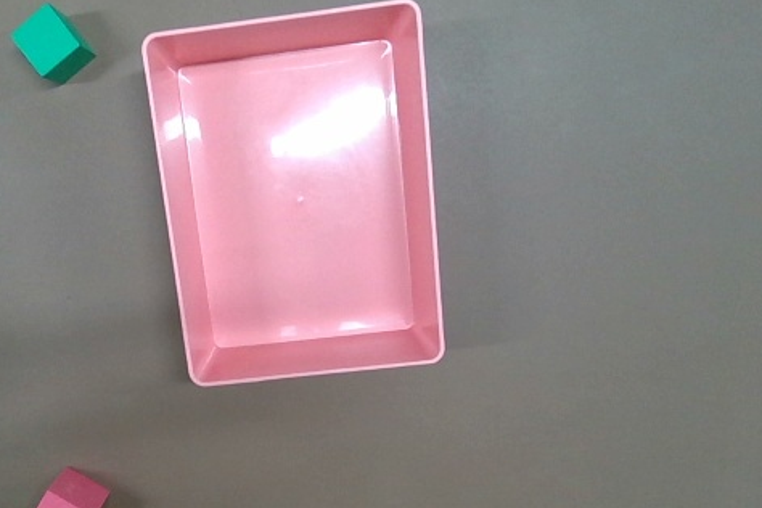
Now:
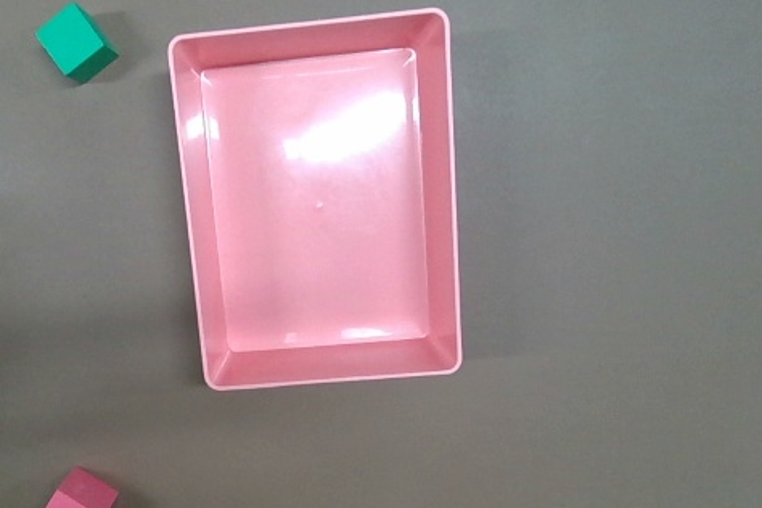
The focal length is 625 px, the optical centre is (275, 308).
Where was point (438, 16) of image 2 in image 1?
[409, 7]
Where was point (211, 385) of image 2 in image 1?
[196, 381]
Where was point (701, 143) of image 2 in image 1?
[678, 127]
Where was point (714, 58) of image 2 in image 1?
[688, 42]
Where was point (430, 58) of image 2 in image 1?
[404, 50]
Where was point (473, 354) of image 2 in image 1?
[456, 343]
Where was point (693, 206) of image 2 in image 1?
[672, 190]
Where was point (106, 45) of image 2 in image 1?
[83, 46]
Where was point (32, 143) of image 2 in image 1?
[13, 146]
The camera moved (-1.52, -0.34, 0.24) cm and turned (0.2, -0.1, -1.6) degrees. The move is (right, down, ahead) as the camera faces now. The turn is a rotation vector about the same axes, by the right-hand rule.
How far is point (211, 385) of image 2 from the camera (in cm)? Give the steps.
In image 1: (196, 381)
Lens distortion: small
Corrected for the turn = (196, 381) rotated by (-0.2, 0.1, 1.6) degrees = (195, 381)
Disparity in x = 195 - 211 = -16 px
Pixels from centre = 195 - 275 = -80 px
Depth = (focal length × move right - pixels from centre × move ahead) / disparity = (625 × (-1.52) - (-80) × 0.24) / (-16) = (-950 - (-19.2)) / (-16) = -930.8 / (-16) = 58.2 cm
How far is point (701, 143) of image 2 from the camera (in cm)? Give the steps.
In image 1: (678, 127)
Lens distortion: small
Corrected for the turn = (678, 127) rotated by (-0.2, 0.1, 1.6) degrees = (684, 140)
Disparity in x = 684 - 701 = -17 px
Pixels from centre = 684 - 275 = 409 px
Depth = (focal length × move right - pixels from centre × move ahead) / disparity = (625 × (-1.52) - 409 × 0.24) / (-17) = (-950 - 98.16) / (-17) = -1048.16 / (-17) = 61.7 cm
